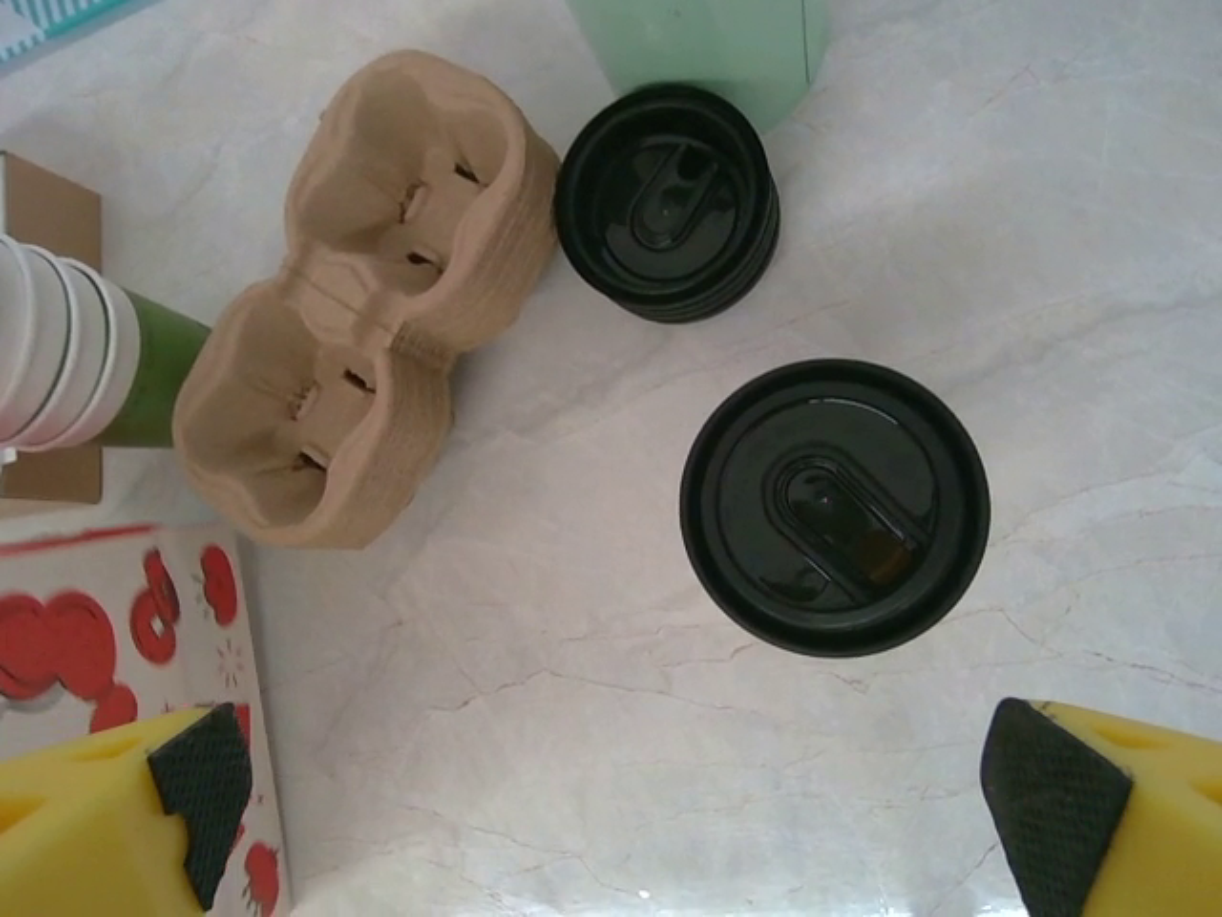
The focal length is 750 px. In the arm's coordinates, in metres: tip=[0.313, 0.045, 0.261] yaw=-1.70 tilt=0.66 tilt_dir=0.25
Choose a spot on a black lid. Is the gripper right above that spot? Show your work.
Black lid: pixel (833, 497)
Going straight down, the gripper lands at: (743, 641)
Offset right in the picture ≈ 0.029 m
Offset up in the picture ≈ 0.041 m
Picture right, in the arm's axes = (cos(yaw), sin(yaw)) = (cos(-1.70), sin(-1.70)) = (-0.129, -0.992)
Picture up, in the arm's axes = (-sin(yaw), cos(yaw)) = (0.992, -0.129)
Move = offset right × picture right + offset up × picture up = 0.029 × (-0.129, -0.992) + 0.041 × (0.992, -0.129) = (0.037, -0.034) m
New position = tip + move = (0.313, 0.045) + (0.037, -0.034) = (0.350, 0.011) m
Length of the move = √(0.037² + (-0.034)²) = 0.050 m
Lined up (within 0.02 m)? 0.050 ≥ 0.02, so no
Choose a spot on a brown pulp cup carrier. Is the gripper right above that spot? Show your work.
Brown pulp cup carrier: pixel (312, 415)
Going straight down, the gripper lands at: (743, 641)
Offset right in the picture ≈ -0.208 m
Offset up in the picture ≈ 0.097 m
Picture right, in the arm's axes = (cos(yaw), sin(yaw)) = (cos(-1.70), sin(-1.70)) = (-0.129, -0.992)
Picture up, in the arm's axes = (-sin(yaw), cos(yaw)) = (0.992, -0.129)
Move = offset right × picture right + offset up × picture up = -0.208 × (-0.129, -0.992) + 0.097 × (0.992, -0.129) = (0.123, 0.194) m
New position = tip + move = (0.313, 0.045) + (0.123, 0.194) = (0.436, 0.239) m
Length of the move = √(0.123² + 0.194²) = 0.230 m
Lined up (within 0.02 m)? 0.230 ≥ 0.02, so no
